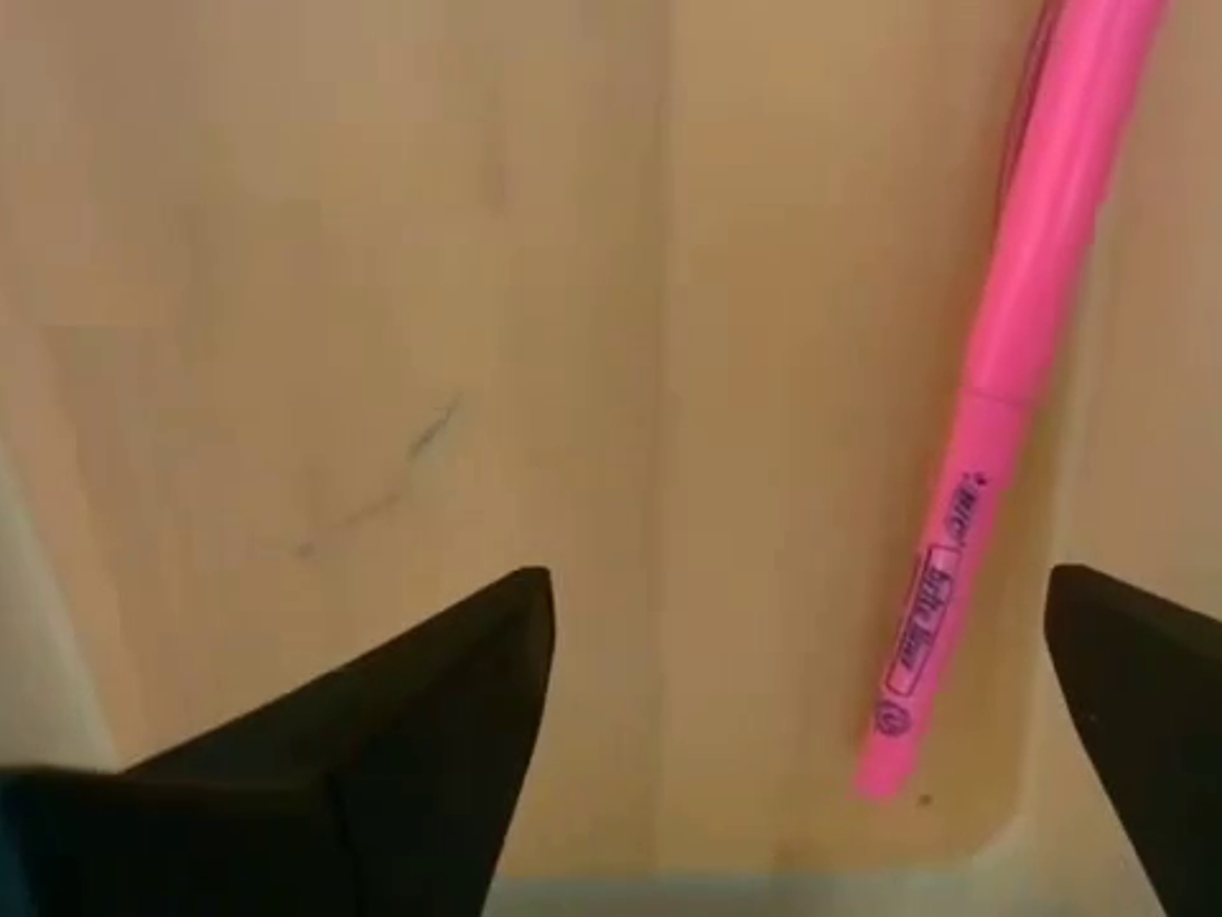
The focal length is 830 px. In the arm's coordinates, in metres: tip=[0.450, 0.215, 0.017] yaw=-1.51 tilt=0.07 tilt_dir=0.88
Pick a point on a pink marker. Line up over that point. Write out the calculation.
Pink marker: at (1006, 434)
Spot straight below the gripper: (807, 546)
Offset right in the picture ≈ 0.026 m
Offset up in the picture ≈ 0.022 m
Picture right, in the arm's axes = (cos(yaw), sin(yaw)) = (cos(-1.51), sin(-1.51)) = (0.061, -0.998)
Picture up, in the arm's axes = (-sin(yaw), cos(yaw)) = (0.998, 0.061)
Move = offset right × picture right + offset up × picture up = 0.026 × (0.061, -0.998) + 0.022 × (0.998, 0.061) = (0.024, -0.025) m
New position = tip + move = (0.450, 0.215) + (0.024, -0.025) = (0.474, 0.190) m
Distance to move = √(0.024² + (-0.025)²) = 0.035 m
Lined up already (within 0.02 m)? 0.035 ≥ 0.02, so no
